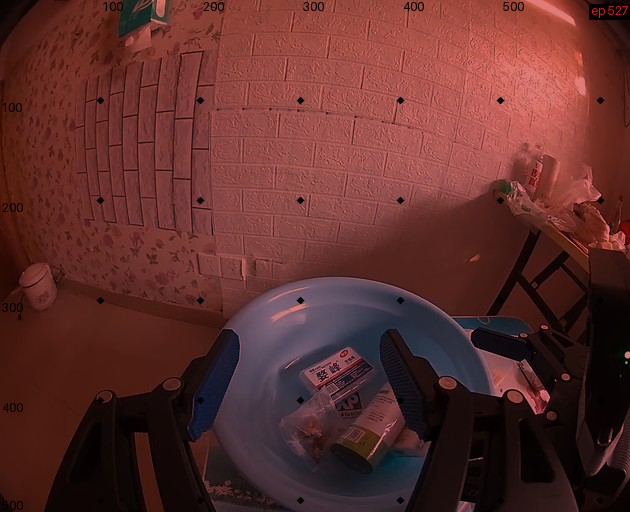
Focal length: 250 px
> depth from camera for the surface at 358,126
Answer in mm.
603
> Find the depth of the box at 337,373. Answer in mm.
253
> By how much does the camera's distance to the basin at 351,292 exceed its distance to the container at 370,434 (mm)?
118
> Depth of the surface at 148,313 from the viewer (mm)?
984
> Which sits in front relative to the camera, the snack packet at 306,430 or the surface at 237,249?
snack packet at 306,430
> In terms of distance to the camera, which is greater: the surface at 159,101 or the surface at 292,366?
surface at 159,101
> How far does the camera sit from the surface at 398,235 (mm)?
762
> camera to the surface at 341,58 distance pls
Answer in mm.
505
